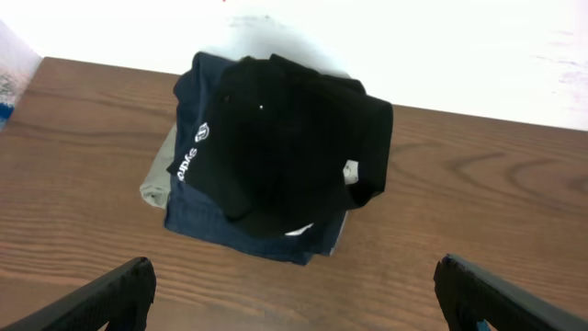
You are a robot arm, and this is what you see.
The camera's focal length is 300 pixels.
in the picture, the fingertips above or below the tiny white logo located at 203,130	below
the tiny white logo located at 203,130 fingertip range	27 cm
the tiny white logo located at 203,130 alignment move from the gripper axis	left: 10 cm, then down: 4 cm
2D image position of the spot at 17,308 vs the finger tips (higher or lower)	lower
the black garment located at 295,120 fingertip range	27 cm
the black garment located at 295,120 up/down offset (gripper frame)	down: 3 cm
